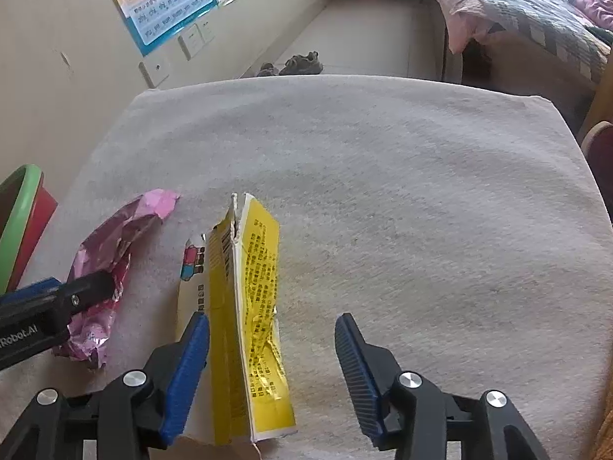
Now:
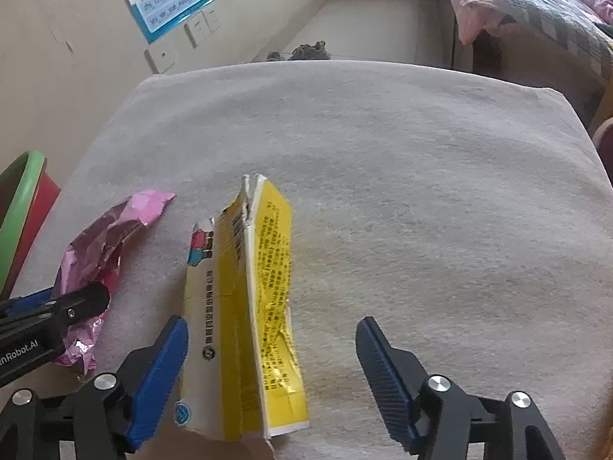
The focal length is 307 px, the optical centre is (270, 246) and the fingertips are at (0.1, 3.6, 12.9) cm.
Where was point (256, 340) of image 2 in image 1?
[243, 350]
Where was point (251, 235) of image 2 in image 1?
[239, 251]
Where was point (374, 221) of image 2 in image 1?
[359, 235]
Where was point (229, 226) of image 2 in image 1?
[219, 243]
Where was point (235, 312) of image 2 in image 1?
[225, 324]
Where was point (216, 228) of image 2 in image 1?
[207, 244]
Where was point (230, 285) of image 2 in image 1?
[220, 298]
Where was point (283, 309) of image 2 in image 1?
[270, 321]
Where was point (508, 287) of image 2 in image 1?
[491, 296]
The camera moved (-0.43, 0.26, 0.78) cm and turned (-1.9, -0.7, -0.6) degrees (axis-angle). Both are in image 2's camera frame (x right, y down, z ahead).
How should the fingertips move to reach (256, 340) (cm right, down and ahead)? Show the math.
Match in image 1: (243, 350)
Lens distortion: small
Corrected for the turn = (243, 350) rotated by (1.9, 0.7, 0.6) degrees = (246, 338)
Parallax in x = 246 − 256 = -10 px
Pixels from centre = 246 − 270 = -24 px
Depth = (focal length × move right − pixels from centre × move ahead) ÷ parallax = (307 × (-0.43) − (-24) × 0.78) ÷ (-10) = (-132.01 − (-18.72)) ÷ (-10) = -113.29 ÷ (-10) = 11.3 cm
Right of the camera ≈ -0.6 cm
Down from the camera ≈ 3.6 cm
From the fingertips = (right, down, depth) − fingertips = (-0.6, 3.6, 11.3) − (0.1, 3.6, 12.9) = (-0.7, 0.0, -1.6) cm
Would closing now pinch that exact spot? yes
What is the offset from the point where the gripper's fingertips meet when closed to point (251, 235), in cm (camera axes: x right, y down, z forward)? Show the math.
Match in image 1: (239, 251)
Lens distortion: small
Corrected for the turn = (239, 251) rotated by (1.9, 0.7, 0.6) degrees = (243, 241)
Parallax in x = 243 − 251 = -8 px, too small to triangulate
Estimated depth ≈ 12.8 cm
Right of the camera = (x − centre x) × depth ÷ focal length = (251 − 270) × 12.8 ÷ 307 = -0.8 cm
Down from the camera = (y − centre y) × depth ÷ focal length = (235 − 246) × 12.8 ÷ 307 = -0.5 cm
From the fingertips = (right, down, depth) − fingertips = (-0.8, -0.5, 12.8) − (0.1, 3.6, 12.9) = (-0.9, -4.1, -0.1) cm
Would closing now pinch that exact spot? no
